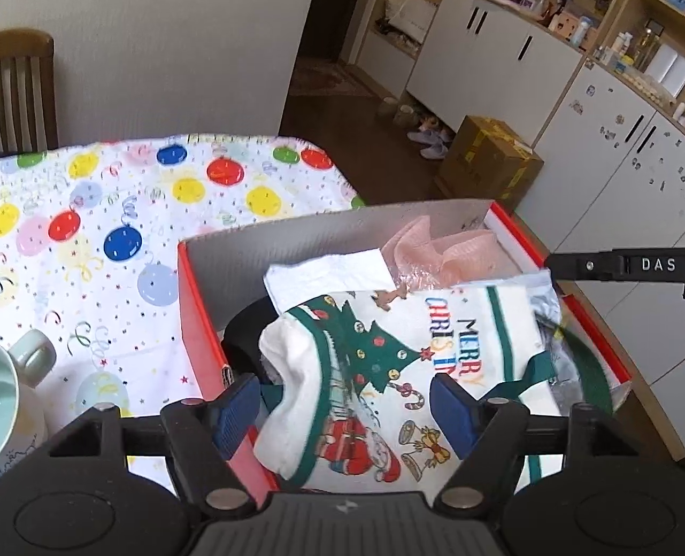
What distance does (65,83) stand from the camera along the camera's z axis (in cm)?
80.9

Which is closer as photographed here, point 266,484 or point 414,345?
point 266,484

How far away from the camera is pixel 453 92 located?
206.6 cm

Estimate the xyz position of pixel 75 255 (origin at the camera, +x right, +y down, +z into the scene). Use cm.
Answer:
(-24.8, -2.2, 31.3)

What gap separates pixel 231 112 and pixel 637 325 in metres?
1.850

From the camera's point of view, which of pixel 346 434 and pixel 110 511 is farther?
pixel 346 434

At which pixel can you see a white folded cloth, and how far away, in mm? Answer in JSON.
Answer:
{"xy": [329, 275], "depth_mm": 272}

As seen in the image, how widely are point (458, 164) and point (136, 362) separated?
1819 millimetres

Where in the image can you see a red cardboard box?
(193, 325)

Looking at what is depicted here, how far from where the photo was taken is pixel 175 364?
0.282 m

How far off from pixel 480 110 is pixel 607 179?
2.622 feet

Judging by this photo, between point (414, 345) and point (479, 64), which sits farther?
point (479, 64)

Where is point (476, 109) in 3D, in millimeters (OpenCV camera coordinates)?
(725, -921, 1970)

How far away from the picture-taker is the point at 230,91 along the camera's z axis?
112.1cm

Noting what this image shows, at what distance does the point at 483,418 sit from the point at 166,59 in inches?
46.89

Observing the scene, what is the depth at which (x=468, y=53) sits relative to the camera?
1.896m

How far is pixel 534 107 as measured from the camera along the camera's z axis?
1659 millimetres

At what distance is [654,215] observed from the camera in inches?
50.04

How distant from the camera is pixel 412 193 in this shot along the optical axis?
6.276 ft

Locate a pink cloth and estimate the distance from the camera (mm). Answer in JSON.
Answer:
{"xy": [447, 249], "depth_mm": 309}

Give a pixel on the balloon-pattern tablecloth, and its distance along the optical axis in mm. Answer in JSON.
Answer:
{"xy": [81, 229], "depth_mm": 332}
